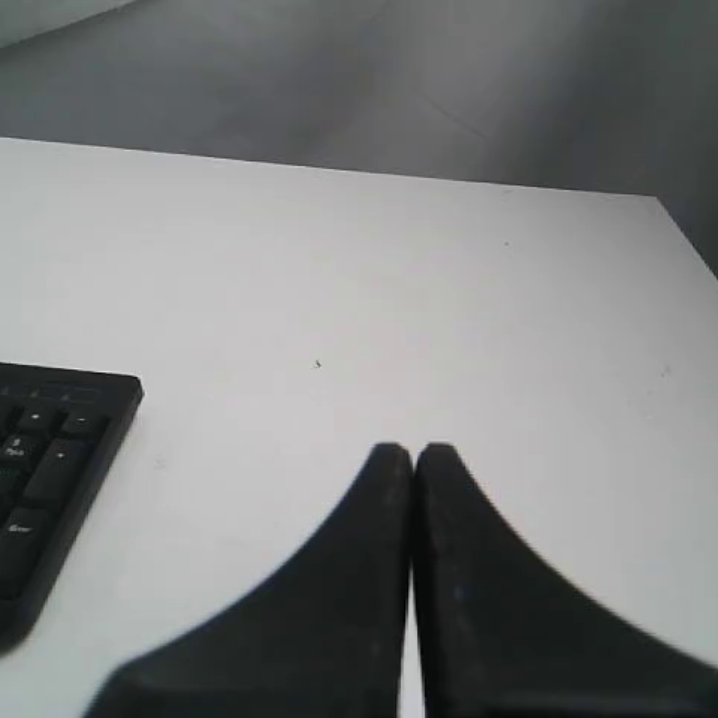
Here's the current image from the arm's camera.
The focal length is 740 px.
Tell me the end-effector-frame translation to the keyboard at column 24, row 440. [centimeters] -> 16.5 cm left, 8.5 cm down, 18.9 cm forward.
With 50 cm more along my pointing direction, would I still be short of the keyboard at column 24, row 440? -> No.
